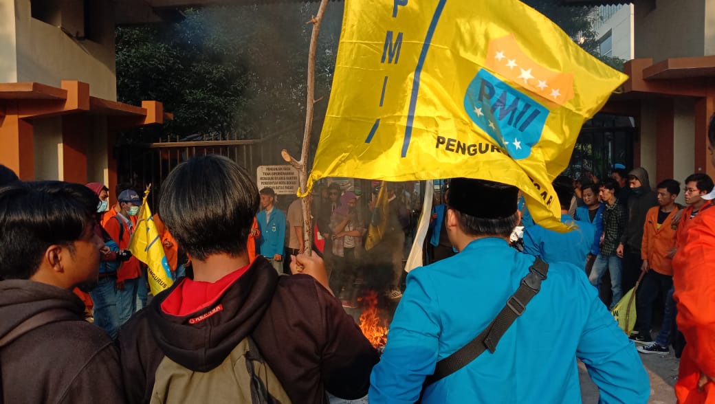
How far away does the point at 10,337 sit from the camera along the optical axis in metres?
1.42

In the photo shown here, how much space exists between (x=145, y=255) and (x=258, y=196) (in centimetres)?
446

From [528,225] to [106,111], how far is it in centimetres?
725

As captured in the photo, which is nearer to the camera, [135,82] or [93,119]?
[93,119]

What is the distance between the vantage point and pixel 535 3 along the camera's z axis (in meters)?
11.4

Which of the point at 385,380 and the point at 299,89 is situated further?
the point at 299,89

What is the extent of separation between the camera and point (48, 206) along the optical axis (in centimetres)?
163

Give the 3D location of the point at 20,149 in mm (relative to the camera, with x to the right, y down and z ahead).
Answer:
(-4748, -742, 7781)

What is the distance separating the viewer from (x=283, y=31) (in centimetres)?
1512

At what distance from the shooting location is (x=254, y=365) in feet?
4.69

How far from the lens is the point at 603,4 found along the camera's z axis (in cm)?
1076

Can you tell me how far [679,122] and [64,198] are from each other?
8.90m

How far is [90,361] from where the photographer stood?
1447 millimetres

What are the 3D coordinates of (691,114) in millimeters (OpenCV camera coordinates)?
(5017, -1318, 8289)

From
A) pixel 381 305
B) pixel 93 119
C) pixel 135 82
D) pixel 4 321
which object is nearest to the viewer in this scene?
pixel 4 321

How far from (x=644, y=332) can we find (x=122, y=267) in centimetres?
596

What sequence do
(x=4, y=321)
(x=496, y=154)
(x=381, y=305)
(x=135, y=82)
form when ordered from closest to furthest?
(x=4, y=321)
(x=496, y=154)
(x=381, y=305)
(x=135, y=82)

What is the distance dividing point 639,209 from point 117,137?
8.95 metres

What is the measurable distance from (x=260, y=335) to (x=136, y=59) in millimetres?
14658

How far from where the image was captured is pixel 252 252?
24.1 feet

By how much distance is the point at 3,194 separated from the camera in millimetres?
1611

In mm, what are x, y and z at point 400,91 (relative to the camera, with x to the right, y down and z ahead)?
(190, -488, 2439)

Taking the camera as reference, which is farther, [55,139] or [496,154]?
[55,139]
